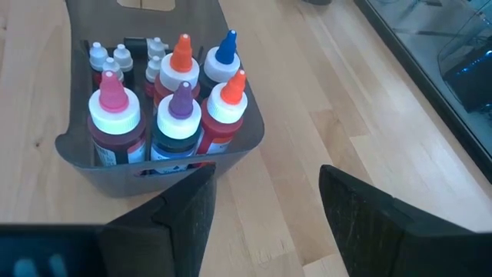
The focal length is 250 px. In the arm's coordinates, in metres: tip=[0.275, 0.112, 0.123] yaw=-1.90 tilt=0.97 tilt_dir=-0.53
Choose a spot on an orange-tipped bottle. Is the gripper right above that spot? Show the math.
Orange-tipped bottle: at (224, 106)
Spot straight below the gripper: (212, 244)
Offset right in the image: about -0.017 m (measured parallel to the ground, though from here the point appears right of the landing spot)
Offset up in the image: about 0.059 m
Image right, in the arm's axes = (cos(yaw), sin(yaw)) = (cos(-1.90), sin(-1.90)) = (-0.323, -0.946)
Image up, in the arm's axes = (-sin(yaw), cos(yaw)) = (0.946, -0.323)
Move = offset right * image right + offset up * image up = -0.017 * (-0.323, -0.946) + 0.059 * (0.946, -0.323) = (0.061, -0.003) m
Target = tip + move = (0.275, 0.112) + (0.061, -0.003) = (0.336, 0.109) m
Length of the move = sqrt(0.061^2 + (-0.003)^2) = 0.061 m
Lined up (within 0.02 m)? 0.061 >= 0.02, so no
